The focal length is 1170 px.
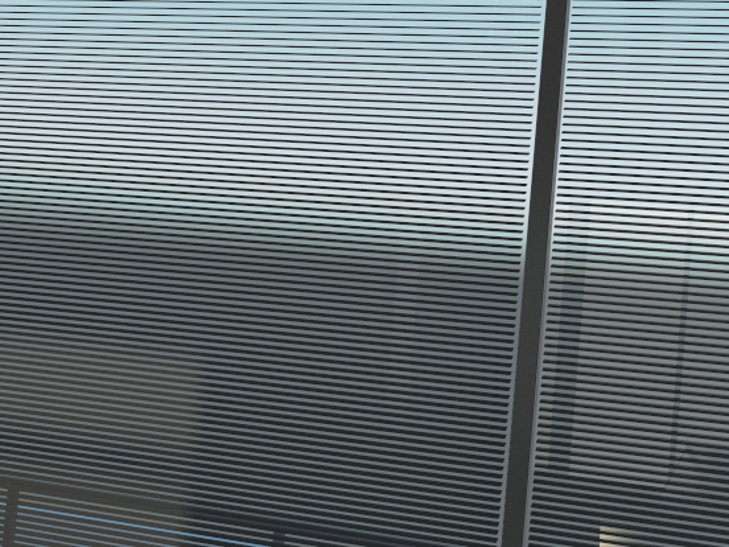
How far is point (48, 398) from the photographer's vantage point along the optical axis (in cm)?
315

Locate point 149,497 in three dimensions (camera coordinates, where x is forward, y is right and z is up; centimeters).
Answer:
(306, -55, -57)

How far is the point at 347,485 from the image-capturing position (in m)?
2.86

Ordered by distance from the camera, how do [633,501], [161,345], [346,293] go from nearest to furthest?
[633,501], [346,293], [161,345]

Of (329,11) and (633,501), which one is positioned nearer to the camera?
(633,501)

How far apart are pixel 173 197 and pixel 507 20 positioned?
3.21ft

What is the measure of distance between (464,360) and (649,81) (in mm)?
777

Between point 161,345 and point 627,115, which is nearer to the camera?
point 627,115

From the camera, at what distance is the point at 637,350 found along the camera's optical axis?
265 cm

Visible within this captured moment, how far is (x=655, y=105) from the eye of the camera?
2.64 m

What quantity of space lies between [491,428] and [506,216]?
50cm

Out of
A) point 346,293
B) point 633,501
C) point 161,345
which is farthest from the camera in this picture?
point 161,345

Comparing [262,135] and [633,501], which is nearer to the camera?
[633,501]

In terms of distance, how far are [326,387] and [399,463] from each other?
26cm

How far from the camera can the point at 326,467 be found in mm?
2882

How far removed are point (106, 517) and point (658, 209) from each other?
5.25 ft

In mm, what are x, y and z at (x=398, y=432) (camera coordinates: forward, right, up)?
(2815, 81, -380)

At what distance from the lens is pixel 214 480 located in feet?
9.79

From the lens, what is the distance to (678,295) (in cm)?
262

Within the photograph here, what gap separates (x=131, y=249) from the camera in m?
3.10

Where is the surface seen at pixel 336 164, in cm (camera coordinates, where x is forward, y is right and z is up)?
(292, -7, 27)

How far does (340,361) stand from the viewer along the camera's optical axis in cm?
288

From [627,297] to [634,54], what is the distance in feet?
1.84
